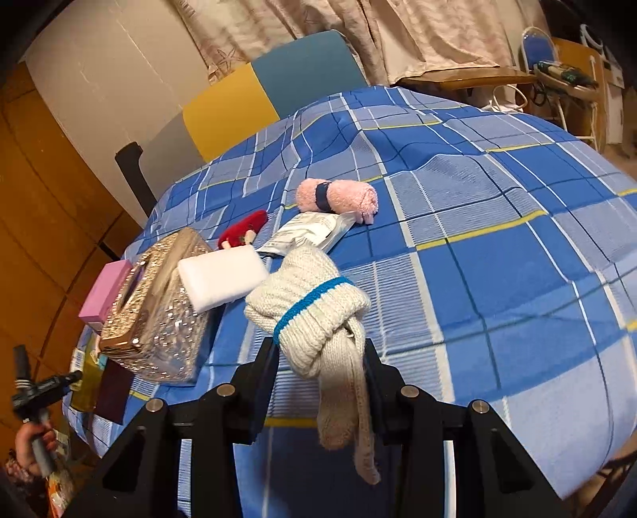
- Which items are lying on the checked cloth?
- A pink roll, a silvery-white packet, a red item, a white block, a glittery gold bag, a pink box and a cream knitted bundle.
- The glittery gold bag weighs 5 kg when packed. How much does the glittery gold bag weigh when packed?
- The glittery gold bag weighs 5 kg when packed.
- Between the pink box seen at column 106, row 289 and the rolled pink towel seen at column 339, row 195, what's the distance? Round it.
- roughly 33 centimeters
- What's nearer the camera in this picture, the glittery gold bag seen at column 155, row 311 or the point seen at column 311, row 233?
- the glittery gold bag
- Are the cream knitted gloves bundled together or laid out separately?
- Bundled together with a band.
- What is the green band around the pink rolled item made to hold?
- The band is dark blue, not green; it holds the roll together.
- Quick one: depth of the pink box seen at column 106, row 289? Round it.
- roughly 24 centimeters
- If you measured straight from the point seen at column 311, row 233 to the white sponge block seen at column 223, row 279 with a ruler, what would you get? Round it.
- roughly 11 centimeters
